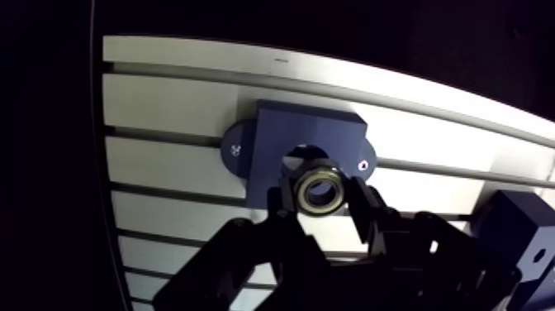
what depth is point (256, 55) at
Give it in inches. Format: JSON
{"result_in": 8.2}
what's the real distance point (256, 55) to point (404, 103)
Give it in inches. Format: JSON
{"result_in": 4.8}
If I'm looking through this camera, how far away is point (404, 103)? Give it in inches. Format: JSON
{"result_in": 9.2}
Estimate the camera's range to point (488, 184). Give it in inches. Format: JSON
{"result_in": 10.4}
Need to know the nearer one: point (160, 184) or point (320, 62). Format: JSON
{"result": "point (320, 62)"}
